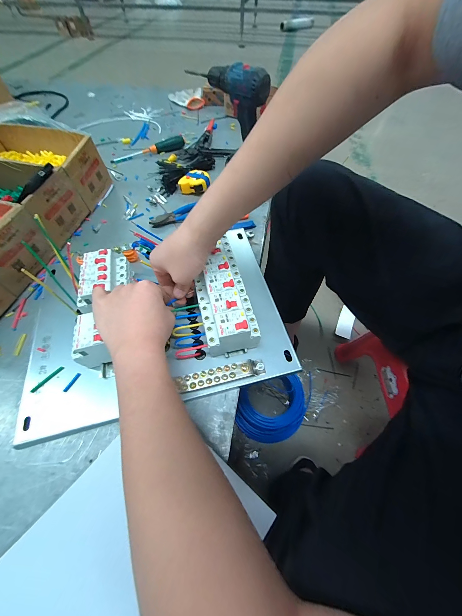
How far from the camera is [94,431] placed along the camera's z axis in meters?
0.340

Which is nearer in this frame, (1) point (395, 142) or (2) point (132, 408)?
(2) point (132, 408)

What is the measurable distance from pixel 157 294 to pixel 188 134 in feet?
2.565

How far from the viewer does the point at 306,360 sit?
2.757ft

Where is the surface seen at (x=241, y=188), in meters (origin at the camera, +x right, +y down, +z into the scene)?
(0.012, -0.141, 0.286)

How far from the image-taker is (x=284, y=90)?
0.240 metres

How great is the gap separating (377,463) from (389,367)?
332mm

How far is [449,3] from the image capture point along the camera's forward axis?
0.177 metres

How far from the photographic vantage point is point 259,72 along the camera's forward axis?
497mm

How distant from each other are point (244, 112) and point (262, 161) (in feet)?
1.406

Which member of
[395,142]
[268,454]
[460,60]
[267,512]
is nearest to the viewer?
[460,60]

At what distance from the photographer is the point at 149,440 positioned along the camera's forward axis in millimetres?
202

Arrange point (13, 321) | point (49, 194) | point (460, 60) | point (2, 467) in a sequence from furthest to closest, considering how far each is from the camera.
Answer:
point (49, 194) > point (13, 321) > point (2, 467) > point (460, 60)

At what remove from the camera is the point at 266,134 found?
0.839 ft

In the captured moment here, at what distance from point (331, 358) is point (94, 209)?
0.846 m

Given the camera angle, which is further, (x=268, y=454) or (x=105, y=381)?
(x=268, y=454)

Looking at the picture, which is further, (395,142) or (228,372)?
(395,142)

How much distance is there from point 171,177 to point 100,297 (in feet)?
1.515

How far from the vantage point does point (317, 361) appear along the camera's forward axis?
0.842 m

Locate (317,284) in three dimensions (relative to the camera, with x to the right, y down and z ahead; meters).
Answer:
(0.183, -0.050, 0.511)

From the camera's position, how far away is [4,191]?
59.0cm

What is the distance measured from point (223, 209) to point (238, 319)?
0.470 ft

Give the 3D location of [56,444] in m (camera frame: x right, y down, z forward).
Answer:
(-0.238, 0.187, 0.331)
